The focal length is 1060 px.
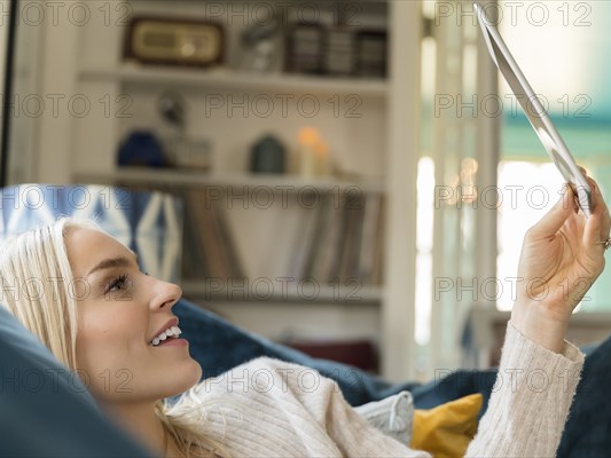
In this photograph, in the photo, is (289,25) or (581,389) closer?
(581,389)

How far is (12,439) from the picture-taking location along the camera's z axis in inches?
18.3

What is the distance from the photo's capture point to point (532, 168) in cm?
367

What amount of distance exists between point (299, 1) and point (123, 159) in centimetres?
89

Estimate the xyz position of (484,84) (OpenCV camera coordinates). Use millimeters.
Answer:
(627, -508, 3718)

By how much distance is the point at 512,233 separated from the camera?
146 inches

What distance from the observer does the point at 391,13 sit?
12.6 ft

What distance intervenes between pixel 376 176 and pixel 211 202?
63cm

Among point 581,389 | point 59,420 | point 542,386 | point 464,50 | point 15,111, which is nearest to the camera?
point 59,420

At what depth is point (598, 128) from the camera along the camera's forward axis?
3.47m

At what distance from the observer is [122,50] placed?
3857mm

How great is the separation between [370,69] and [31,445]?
3517 mm

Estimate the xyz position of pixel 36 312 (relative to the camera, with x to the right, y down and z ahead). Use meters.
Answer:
(-0.29, 0.09, 1.15)

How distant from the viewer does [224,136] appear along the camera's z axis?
155 inches

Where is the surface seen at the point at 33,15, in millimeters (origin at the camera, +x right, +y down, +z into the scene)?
(-859, -676, 3369)

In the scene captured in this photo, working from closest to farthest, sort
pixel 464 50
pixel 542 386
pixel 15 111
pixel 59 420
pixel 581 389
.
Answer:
pixel 59 420 < pixel 542 386 < pixel 581 389 < pixel 15 111 < pixel 464 50

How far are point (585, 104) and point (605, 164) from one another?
0.22 metres

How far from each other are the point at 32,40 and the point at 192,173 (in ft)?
2.33

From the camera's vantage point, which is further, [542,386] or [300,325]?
[300,325]

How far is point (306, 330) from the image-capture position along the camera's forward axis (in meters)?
3.90

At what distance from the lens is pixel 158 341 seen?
1221mm

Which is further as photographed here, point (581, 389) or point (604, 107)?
point (604, 107)

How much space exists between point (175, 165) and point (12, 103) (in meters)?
0.78
